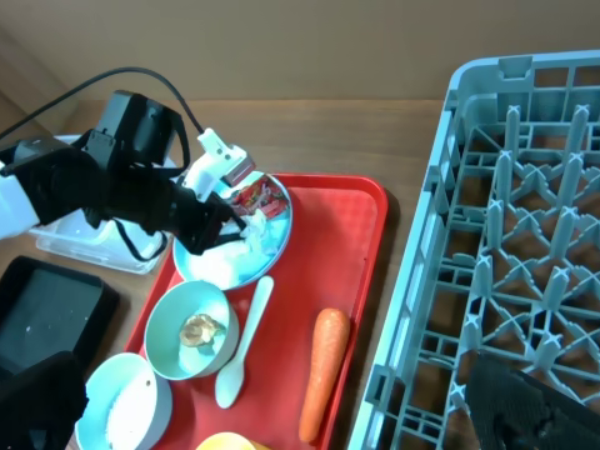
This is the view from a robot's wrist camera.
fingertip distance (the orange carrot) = 32.7 cm.
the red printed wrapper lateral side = Left.
